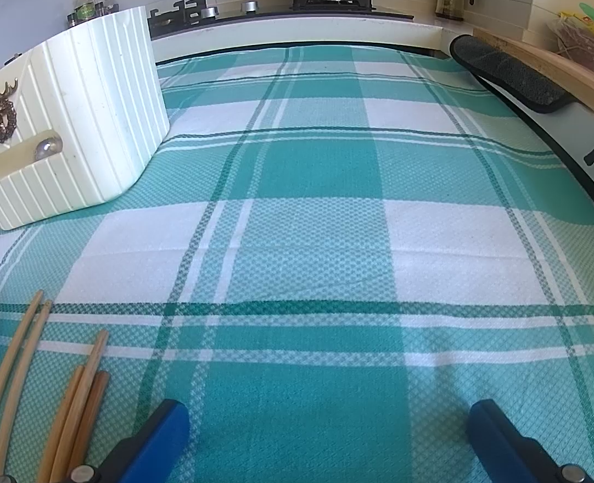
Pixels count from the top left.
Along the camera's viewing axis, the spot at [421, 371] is 11 cm out.
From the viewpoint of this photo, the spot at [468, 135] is 25 cm away.
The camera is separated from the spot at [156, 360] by 12 cm.
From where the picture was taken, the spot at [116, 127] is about 19 cm away.
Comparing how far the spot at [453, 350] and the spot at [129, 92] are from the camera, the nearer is the spot at [453, 350].
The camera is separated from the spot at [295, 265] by 15 cm.
